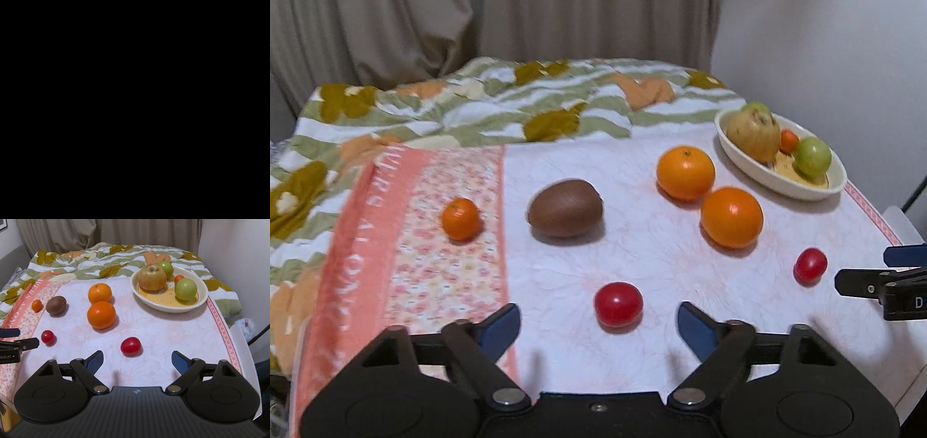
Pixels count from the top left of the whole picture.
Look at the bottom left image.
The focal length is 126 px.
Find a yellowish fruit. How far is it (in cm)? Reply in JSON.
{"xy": [152, 277], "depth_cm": 27.8}
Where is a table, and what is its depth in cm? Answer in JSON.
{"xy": [160, 333], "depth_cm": 24.1}
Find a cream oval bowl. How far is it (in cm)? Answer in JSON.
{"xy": [204, 294], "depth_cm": 27.1}
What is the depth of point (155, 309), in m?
0.282
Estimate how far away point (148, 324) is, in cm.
25.5
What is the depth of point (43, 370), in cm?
6.6
